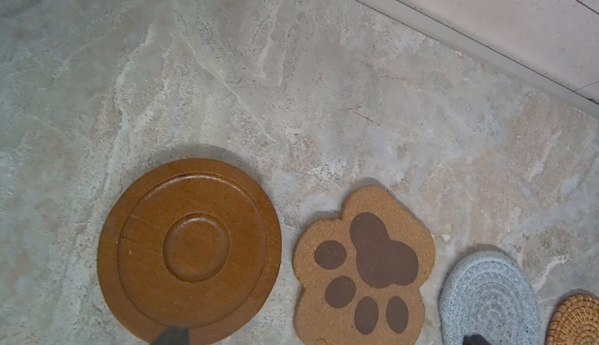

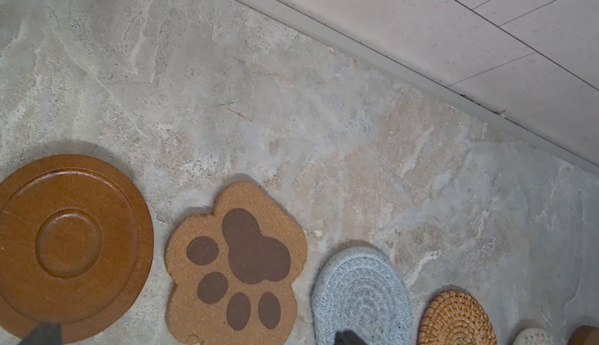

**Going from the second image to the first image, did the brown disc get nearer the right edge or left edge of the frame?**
Right edge

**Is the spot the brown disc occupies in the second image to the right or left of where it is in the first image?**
Left

